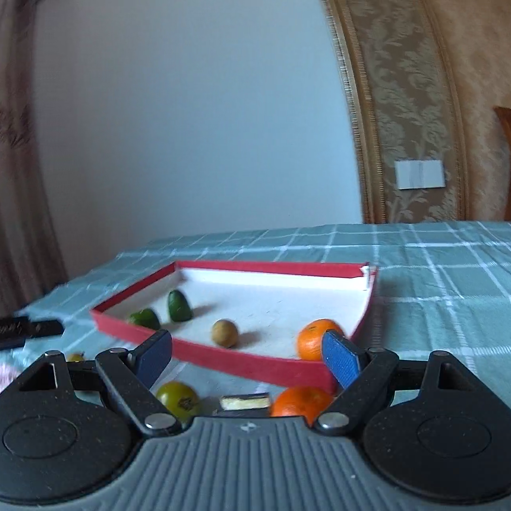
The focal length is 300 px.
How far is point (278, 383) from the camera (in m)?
0.222
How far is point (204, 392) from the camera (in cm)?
23.3
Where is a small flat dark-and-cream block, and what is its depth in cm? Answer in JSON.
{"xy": [245, 402], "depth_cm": 17.5}
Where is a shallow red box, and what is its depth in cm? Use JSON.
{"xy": [251, 366], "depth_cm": 22.6}
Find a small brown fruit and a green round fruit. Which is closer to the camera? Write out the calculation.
Small brown fruit: at (225, 333), depth ≈ 27.9 cm
Green round fruit: at (178, 397), depth ≈ 19.1 cm
Compare the depths: 19.1 < 27.9
Closer: green round fruit
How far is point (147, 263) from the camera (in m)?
0.648
